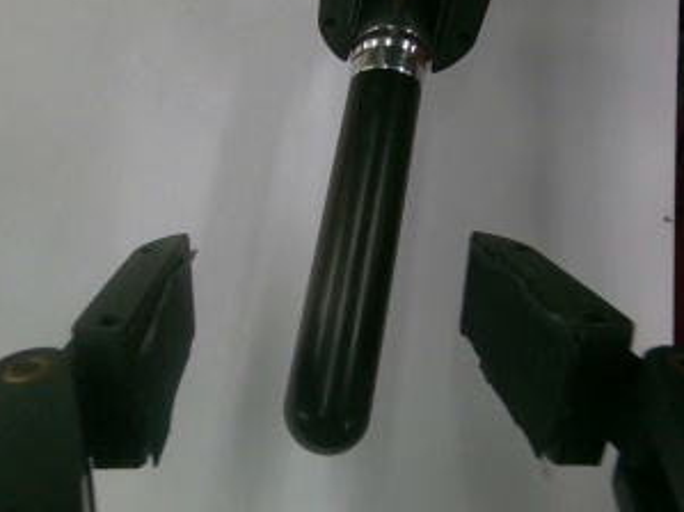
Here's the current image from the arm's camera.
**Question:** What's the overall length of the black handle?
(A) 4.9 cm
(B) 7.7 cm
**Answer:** (B)

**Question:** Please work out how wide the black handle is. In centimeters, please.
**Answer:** 1.5 cm

